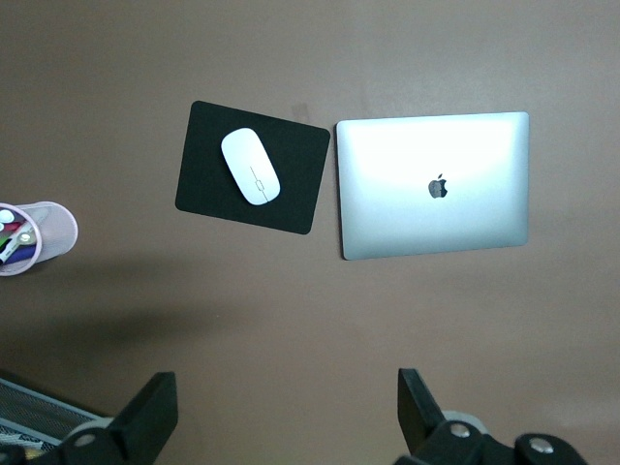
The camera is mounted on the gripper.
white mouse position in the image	column 252, row 167
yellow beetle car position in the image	not in view
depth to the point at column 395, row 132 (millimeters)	561
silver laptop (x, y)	column 434, row 185
